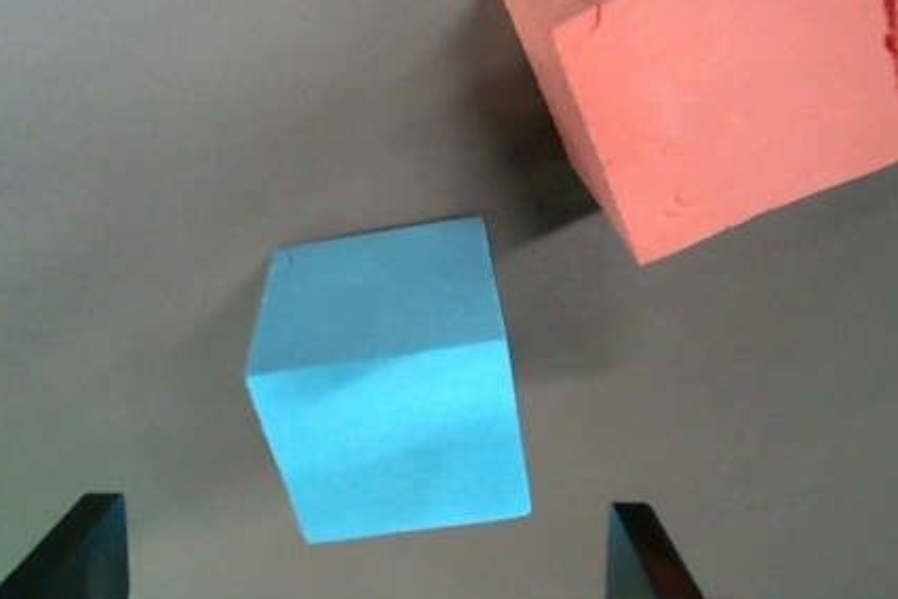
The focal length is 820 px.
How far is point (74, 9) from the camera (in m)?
0.198
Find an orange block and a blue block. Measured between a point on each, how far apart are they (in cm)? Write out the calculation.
Orange block: at (700, 32), depth: about 15.6 cm
Blue block: at (378, 380), depth: about 18.8 cm
Gap across the image: about 9.6 cm
Depth gap = 18.8 - 15.6 = 3.2 cm
Straight-line distance = sqrt(gap across the image^2 + depth gap^2) = sqrt(9.6^2 + 3.2^2) = 10.1 cm
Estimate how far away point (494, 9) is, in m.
0.208
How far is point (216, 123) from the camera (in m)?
0.215
